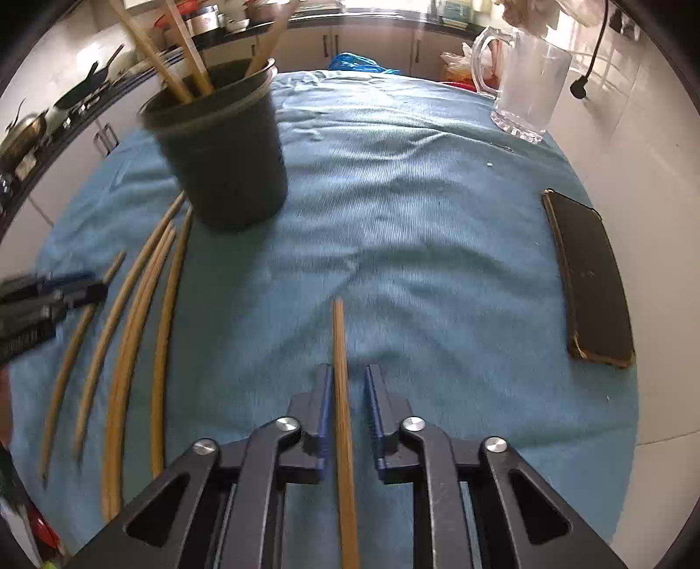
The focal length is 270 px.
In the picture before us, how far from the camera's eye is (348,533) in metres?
0.092

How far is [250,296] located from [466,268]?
13.3 centimetres

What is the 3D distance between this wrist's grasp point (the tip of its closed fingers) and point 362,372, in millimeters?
8

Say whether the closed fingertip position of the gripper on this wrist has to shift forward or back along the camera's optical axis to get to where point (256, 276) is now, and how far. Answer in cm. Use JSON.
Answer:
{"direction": "forward", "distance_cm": 2.7}

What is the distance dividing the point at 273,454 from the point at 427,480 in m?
0.043

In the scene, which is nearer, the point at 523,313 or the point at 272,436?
the point at 272,436

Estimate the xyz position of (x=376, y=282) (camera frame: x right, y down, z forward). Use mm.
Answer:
(18, -12, 152)

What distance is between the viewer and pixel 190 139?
0.100m

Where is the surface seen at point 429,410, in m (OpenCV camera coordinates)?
(0.042, 0.053, 0.121)

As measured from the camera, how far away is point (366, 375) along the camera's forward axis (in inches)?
4.86

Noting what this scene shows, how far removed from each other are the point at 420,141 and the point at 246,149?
17.1 centimetres

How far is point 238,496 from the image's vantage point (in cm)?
4.8

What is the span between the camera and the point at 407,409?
0.092 m

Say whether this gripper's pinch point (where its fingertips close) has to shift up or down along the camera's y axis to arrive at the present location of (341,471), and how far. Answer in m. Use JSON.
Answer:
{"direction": "down", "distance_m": 0.042}

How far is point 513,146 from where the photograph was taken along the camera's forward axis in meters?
0.226

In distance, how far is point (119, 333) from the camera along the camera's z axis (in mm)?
140

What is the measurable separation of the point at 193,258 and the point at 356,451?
0.521ft

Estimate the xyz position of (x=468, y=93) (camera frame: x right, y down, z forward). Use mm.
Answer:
(200, -340, 301)

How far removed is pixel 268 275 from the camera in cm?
15.6

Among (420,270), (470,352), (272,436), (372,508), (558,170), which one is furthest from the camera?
(558,170)

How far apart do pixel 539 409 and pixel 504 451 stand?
0.085 metres

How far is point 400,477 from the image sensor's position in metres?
0.070

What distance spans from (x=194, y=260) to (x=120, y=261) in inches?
3.40

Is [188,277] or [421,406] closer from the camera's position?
[421,406]

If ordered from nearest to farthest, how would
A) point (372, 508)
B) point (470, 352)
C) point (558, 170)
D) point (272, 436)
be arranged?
point (272, 436)
point (372, 508)
point (470, 352)
point (558, 170)

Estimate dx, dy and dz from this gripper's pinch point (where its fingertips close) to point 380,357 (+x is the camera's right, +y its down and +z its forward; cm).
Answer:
(1.7, -0.9, 0.5)

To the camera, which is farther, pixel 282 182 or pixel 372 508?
pixel 282 182
